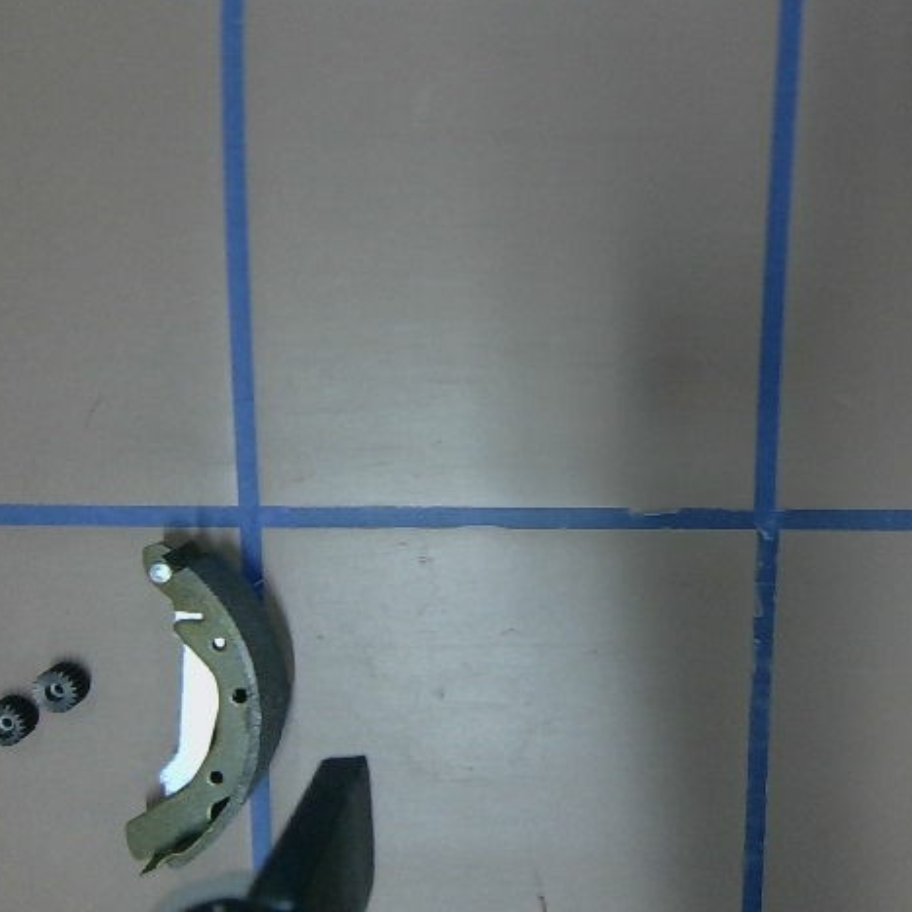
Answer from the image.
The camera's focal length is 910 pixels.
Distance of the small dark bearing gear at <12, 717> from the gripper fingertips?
The small dark bearing gear at <12, 717> is 39.5 centimetres away.
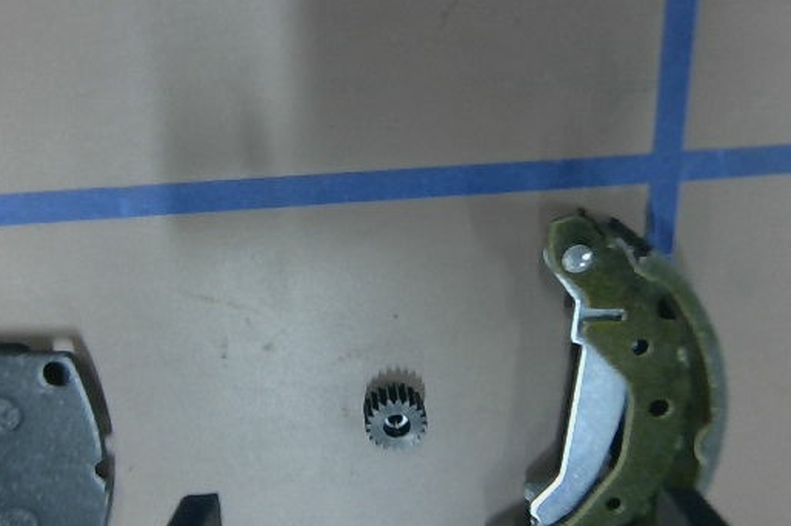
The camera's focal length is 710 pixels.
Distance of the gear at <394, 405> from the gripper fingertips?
The gear at <394, 405> is 8.2 centimetres away.
